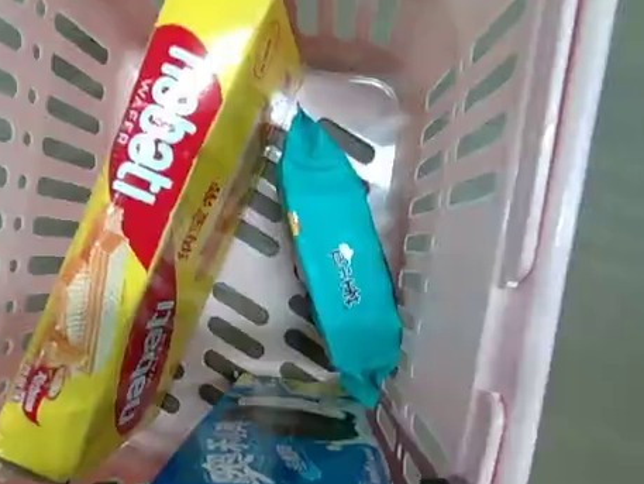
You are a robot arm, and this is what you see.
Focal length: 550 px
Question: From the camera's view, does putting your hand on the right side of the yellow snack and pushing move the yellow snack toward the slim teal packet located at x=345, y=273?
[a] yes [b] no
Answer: [b] no

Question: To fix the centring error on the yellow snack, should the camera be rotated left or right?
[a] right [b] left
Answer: [b] left

